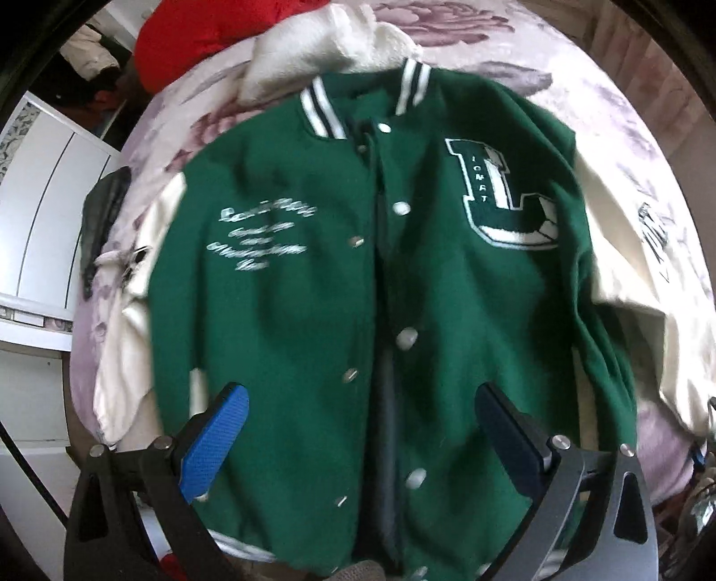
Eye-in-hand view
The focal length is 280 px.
does the camera sit more than 60 cm from point (320,78)
(1) No (2) Yes
(1)
Compare the depth of point (460,286) and point (193,185); which is closer to the camera?
(1) point (460,286) (2) point (193,185)
(1)
which is deeper point (325,101) or point (201,345)
(1) point (201,345) (2) point (325,101)
(2)
Guess how far point (343,374) is from the lens.
(1) 13.3 cm (2) 25.2 cm
(2)
